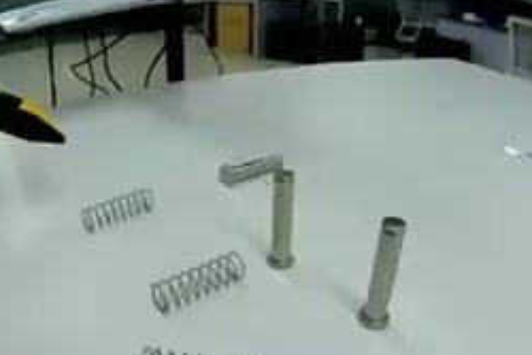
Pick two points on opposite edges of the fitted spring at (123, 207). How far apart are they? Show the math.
Real span ≈ 5.5 cm
Endpoints: (84, 221), (152, 197)
Apparent span = √((152 − 84)² + (221 − 197)²) = 72 px
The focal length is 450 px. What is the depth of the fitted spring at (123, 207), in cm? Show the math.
Distance = focal length × real span ÷ apparent span = 450 × 5.5 ÷ 72 = 34.4 cm
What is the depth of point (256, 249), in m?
0.28
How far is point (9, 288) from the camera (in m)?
0.24
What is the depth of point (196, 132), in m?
0.48
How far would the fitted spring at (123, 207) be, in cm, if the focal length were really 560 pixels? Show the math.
Distance = focal length × real span ÷ apparent span = 560 × 5.5 ÷ 72 = 42.8 cm
